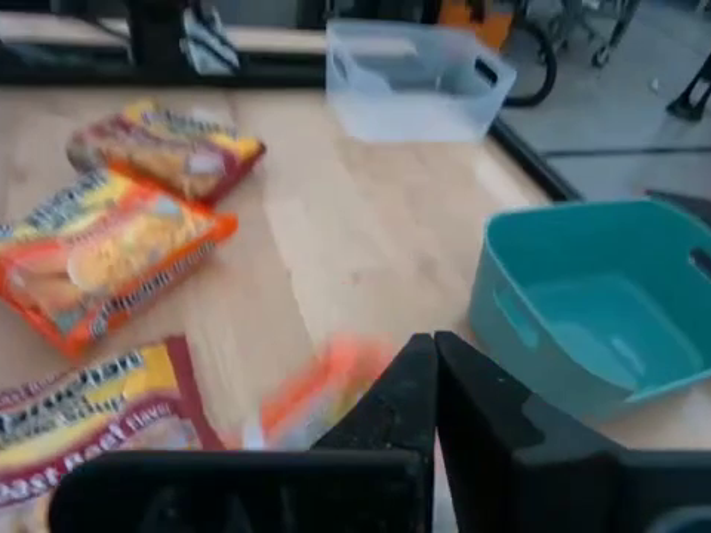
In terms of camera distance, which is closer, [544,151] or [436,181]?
[436,181]

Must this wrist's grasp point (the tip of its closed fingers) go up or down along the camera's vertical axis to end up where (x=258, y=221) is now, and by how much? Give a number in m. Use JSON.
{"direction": "up", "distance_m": 0.056}

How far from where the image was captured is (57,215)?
32.8 centimetres

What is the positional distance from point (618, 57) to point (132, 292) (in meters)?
4.34

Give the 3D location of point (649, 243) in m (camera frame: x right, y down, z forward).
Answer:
(0.248, -0.019, 0.389)

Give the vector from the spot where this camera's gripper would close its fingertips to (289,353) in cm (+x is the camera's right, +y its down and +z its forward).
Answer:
(-5.9, 3.7, 20.7)

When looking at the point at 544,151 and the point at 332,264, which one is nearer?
the point at 332,264

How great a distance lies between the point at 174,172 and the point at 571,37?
4018 mm

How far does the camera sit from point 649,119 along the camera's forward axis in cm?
288.0

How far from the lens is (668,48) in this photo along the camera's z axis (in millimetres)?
4095

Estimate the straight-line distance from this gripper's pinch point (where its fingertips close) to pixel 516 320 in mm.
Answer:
197

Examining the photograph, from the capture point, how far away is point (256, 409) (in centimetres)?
28.3

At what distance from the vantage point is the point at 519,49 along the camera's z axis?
3257 millimetres

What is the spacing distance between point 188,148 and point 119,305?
15.3 cm

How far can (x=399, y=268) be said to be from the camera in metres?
0.39

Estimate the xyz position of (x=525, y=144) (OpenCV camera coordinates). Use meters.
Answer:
(0.198, -0.142, 0.548)

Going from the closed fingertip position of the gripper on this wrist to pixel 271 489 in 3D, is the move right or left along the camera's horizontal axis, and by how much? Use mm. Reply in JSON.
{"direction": "left", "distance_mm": 23}

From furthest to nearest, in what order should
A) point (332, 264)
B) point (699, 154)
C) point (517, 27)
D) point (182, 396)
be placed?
point (517, 27) → point (699, 154) → point (332, 264) → point (182, 396)

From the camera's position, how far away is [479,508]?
71 millimetres

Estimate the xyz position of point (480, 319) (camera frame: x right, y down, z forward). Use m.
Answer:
(0.087, 0.037, 0.330)

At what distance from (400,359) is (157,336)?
258 millimetres

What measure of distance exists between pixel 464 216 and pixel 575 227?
0.368ft

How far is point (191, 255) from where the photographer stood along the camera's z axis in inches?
13.25

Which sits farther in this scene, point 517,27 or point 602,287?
point 517,27

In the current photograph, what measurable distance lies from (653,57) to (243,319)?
4.71 meters

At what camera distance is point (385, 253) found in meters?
0.40

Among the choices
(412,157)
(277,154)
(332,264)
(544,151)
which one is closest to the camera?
(332,264)
